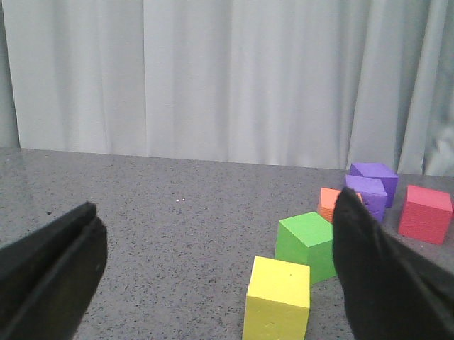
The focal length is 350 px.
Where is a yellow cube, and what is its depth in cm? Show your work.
Position in the image: (277, 314)
Edges: (246, 297), (309, 303)
Apparent span = √((309 − 246)² + (303 − 297)²) = 63 px
Real span ≈ 5.9 cm
Depth = focal length × real span ÷ apparent span = 350 × 5.9 ÷ 63 = 32.8 cm
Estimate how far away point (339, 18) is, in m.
0.666
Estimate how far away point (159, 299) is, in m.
0.404
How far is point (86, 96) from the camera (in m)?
0.751
